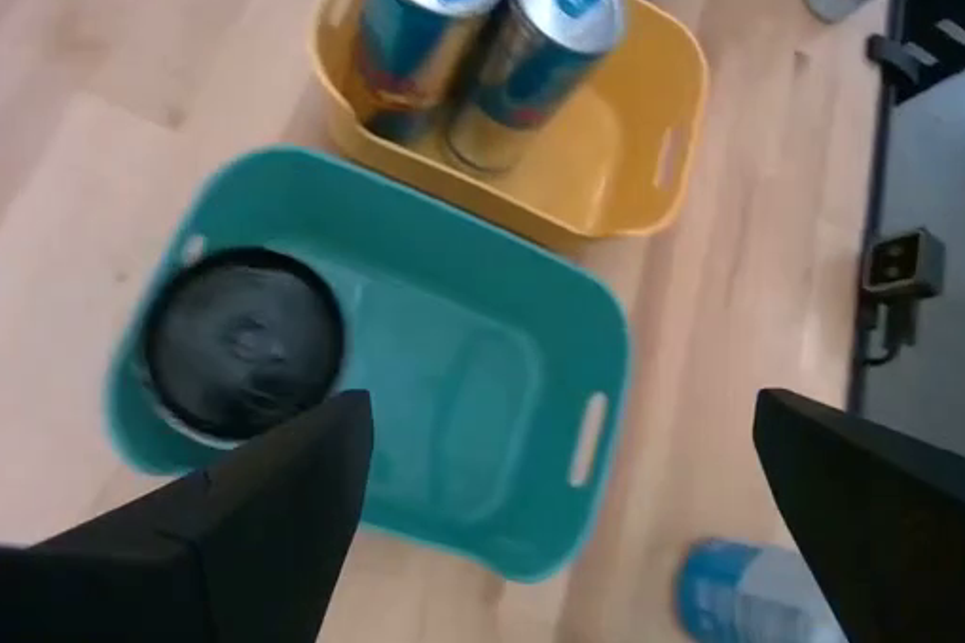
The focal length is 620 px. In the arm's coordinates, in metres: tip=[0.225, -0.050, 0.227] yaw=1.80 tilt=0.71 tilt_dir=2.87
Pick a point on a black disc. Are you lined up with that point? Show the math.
Black disc: at (245, 340)
Where the gripper would land if lowered straight down: (362, 454)
Offset right in the picture ≈ -0.057 m
Offset up in the picture ≈ 0.026 m
Picture right, in the arm's axes = (cos(yaw), sin(yaw)) = (cos(1.80), sin(1.80)) = (-0.227, 0.974)
Picture up, in the arm's axes = (-sin(yaw), cos(yaw)) = (-0.974, -0.227)
Move = offset right · picture right + offset up · picture up = -0.057 · (-0.227, 0.974) + 0.026 · (-0.974, -0.227) = (-0.012, -0.061) m
Goal = tip + move = (0.225, -0.050) + (-0.012, -0.061) = (0.213, -0.111) m
Length of the move = √((-0.012)² + (-0.061)²) = 0.062 m
Lined up (within 0.02 m)? 0.062 ≥ 0.02, so no
